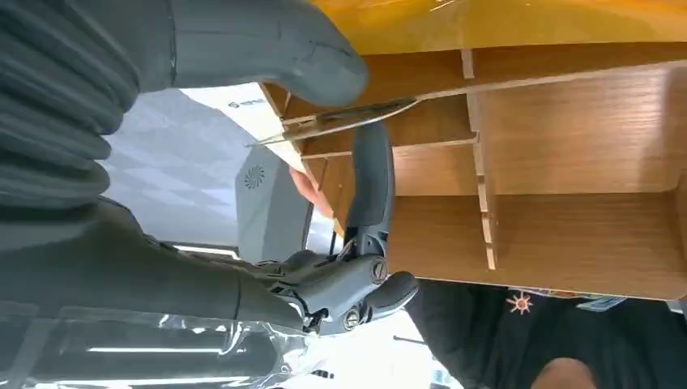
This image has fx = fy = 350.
In this image, the depth of point column 507, row 138 is roughly 20.6 cm.
In this image, the depth of point column 441, row 272 is roughly 23.5 cm.
In this image, the depth of point column 531, row 159 is roughly 21.4 cm.
In this image, the depth of point column 420, row 194 is roughly 26.6 cm.
In this image, the depth of point column 636, row 310 is roughly 57.6 cm.
In this image, the depth of point column 558, row 190 is roughly 22.8 cm.
From where the picture was taken, point column 630, row 308 is about 57.9 cm away.
In the real scene, point column 558, row 190 and point column 531, row 159 are separated by 3.4 cm, point to point.
